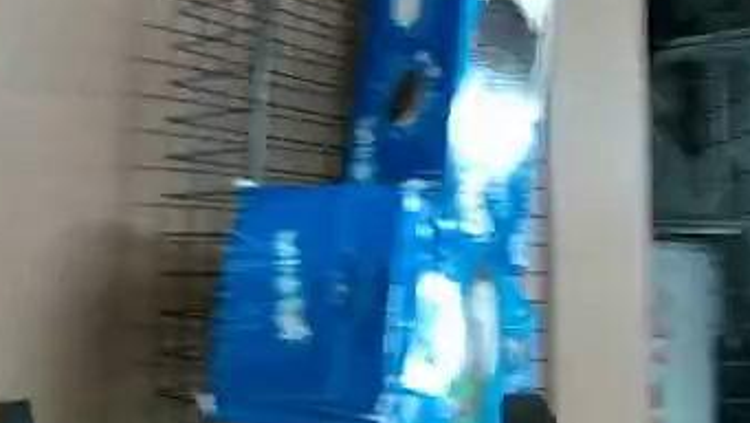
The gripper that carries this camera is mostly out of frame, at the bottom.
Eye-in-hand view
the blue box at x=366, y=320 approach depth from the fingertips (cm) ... 5.8
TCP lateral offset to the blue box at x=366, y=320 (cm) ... right 1.9
